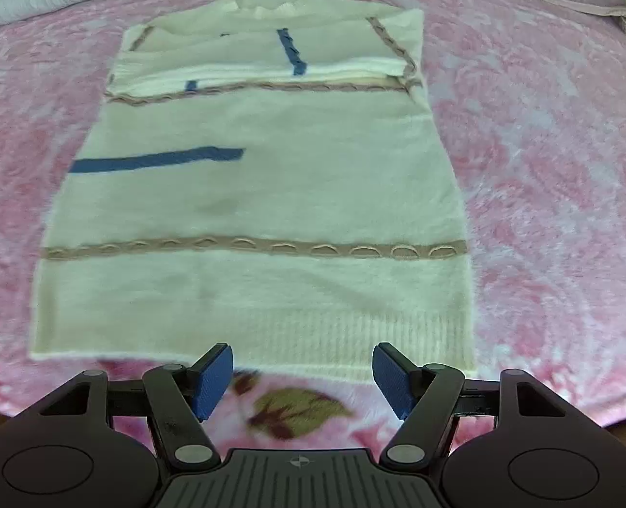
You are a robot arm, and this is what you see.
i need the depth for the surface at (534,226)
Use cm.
About 34.9 centimetres

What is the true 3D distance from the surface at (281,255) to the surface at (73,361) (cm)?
About 23.9 centimetres

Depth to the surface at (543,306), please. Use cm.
About 30.9 centimetres

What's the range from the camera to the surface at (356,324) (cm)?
About 29.9 centimetres

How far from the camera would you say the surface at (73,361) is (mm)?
About 295 millimetres

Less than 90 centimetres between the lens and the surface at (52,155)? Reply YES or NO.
YES

